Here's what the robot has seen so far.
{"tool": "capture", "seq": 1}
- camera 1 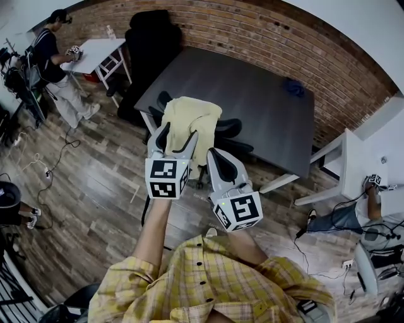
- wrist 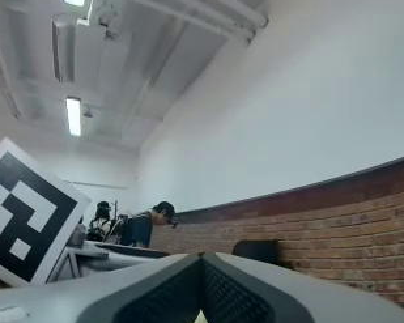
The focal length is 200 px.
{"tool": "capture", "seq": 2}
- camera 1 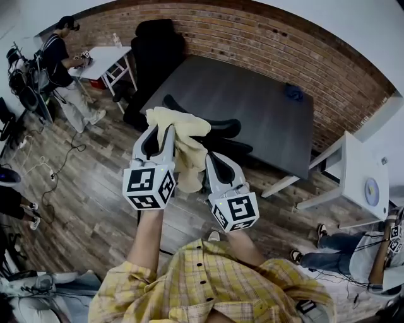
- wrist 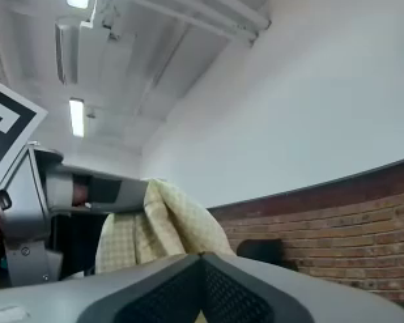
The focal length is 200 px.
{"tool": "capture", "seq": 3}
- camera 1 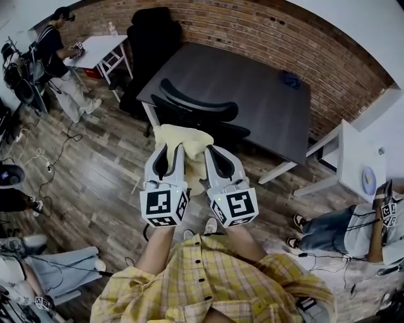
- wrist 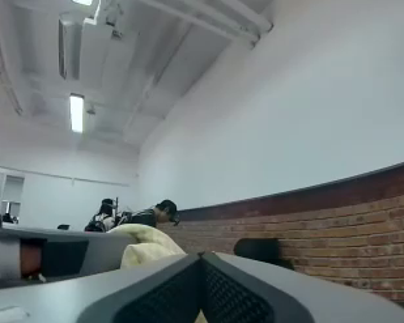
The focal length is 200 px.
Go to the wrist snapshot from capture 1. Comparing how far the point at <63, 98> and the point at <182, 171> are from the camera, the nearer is the point at <182, 171>.
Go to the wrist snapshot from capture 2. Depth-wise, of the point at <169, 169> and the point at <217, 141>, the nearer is the point at <217, 141>.
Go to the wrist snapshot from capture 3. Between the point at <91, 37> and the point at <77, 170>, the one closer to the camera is the point at <91, 37>.
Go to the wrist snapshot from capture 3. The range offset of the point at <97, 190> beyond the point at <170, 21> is 2.07 m.
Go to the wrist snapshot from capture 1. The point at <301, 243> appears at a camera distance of 1.13 m.
